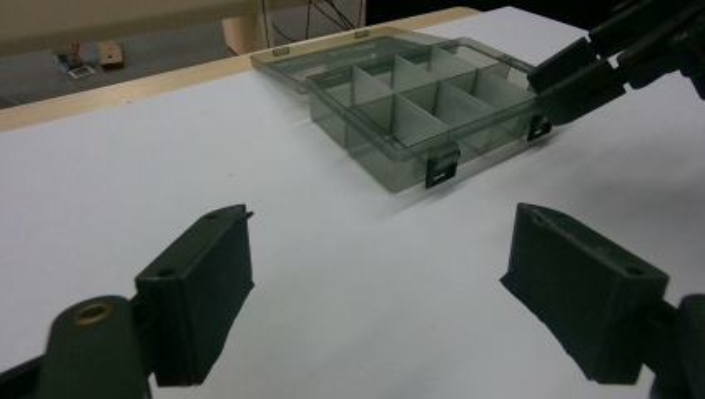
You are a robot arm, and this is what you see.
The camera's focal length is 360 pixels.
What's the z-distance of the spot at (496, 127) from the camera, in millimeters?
about 279 mm
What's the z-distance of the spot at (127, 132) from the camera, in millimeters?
about 313 mm
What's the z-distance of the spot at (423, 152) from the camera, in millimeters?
about 241 mm
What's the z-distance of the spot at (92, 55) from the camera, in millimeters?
about 2005 mm
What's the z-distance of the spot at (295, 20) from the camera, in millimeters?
about 2252 mm
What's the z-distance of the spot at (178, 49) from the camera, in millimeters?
about 2110 mm
